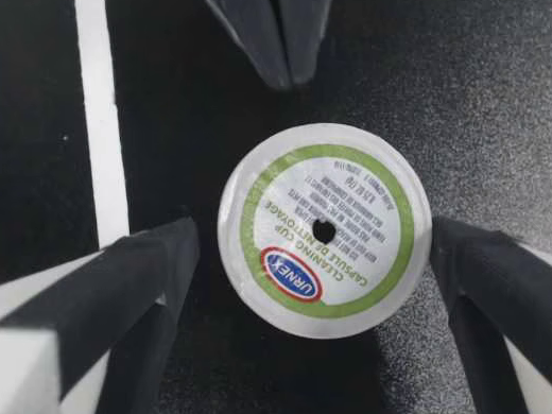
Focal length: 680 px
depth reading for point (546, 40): 7.3 inches
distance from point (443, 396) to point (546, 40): 4.0 inches
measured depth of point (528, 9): 7.4 inches
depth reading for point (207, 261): 7.1 inches
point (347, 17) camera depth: 7.5 inches
